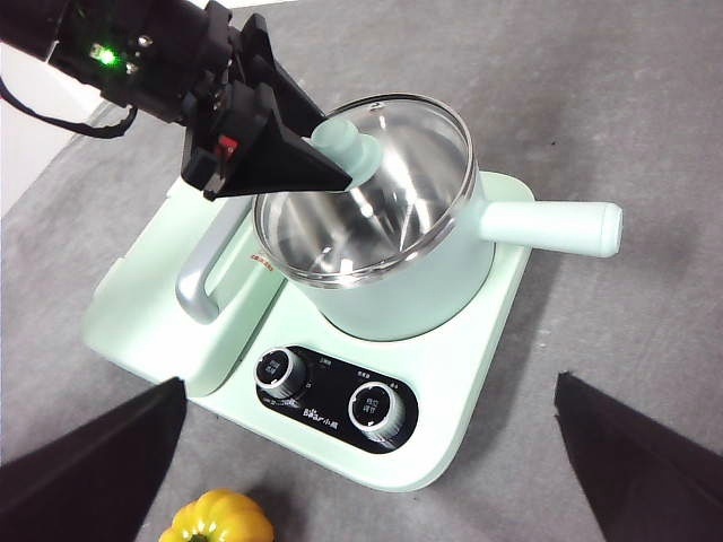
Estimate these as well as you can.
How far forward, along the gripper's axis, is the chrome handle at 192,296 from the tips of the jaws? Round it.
Estimated 25 cm.
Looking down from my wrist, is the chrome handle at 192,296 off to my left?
Yes.
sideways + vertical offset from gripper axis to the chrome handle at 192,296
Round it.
It's 13 cm left and 9 cm down in the gripper's frame.
